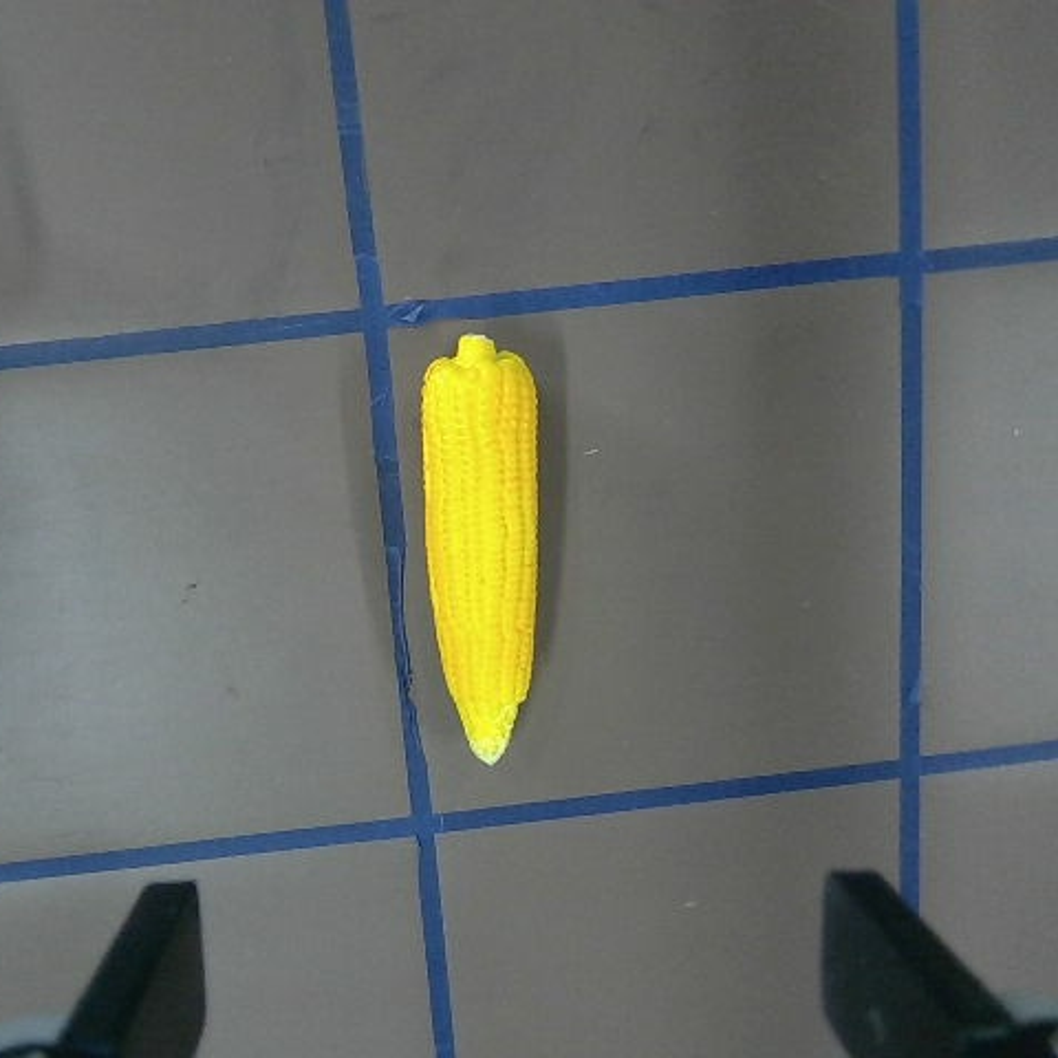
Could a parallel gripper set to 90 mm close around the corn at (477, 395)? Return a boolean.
true
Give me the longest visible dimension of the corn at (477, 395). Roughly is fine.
I'd put the corn at (477, 395) at 185 mm.
